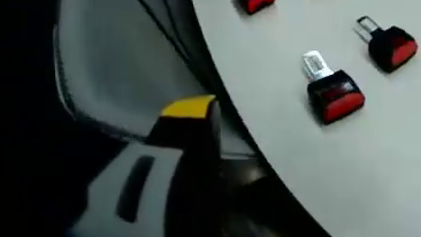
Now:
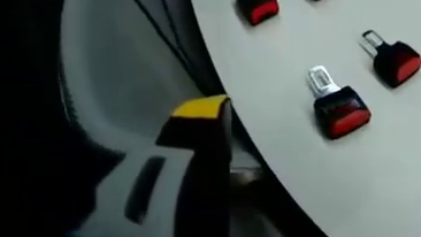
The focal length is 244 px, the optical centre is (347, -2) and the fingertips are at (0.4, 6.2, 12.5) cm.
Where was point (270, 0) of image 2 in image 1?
out of view
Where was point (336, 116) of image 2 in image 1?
[329, 100]
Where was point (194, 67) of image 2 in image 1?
[193, 58]
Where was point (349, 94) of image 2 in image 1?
[342, 78]
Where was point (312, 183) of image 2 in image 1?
[307, 170]
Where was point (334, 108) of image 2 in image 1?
[327, 92]
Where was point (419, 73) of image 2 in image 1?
[415, 58]
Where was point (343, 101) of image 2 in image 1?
[336, 85]
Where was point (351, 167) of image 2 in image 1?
[346, 152]
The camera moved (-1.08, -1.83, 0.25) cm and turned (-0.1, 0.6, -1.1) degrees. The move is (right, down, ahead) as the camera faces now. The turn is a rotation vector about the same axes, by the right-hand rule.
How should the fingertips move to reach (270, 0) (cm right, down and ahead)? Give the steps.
In image 1: out of view, so can't triangulate
Depth ≈ 33.8 cm
Right of the camera ≈ -11.1 cm
Down from the camera ≈ 0.4 cm
From the fingertips = (right, down, depth) − fingertips = (-11.1, 0.4, 33.8) − (0.4, 6.2, 12.5) = (-11.5, -5.8, 21.3) cm
If I closed now, would that point be between the fingertips? no
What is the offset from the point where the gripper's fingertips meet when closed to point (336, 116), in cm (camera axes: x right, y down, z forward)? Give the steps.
In image 1: (329, 100)
Lens distortion: too large to triangulate
Depth ≈ 22.4 cm
Right of the camera ≈ -1.2 cm
Down from the camera ≈ 11.9 cm
From the fingertips = (right, down, depth) − fingertips = (-1.2, 11.9, 22.4) − (0.4, 6.2, 12.5) = (-1.6, 5.7, 9.9) cm
If I closed now, would that point be between the fingertips? no
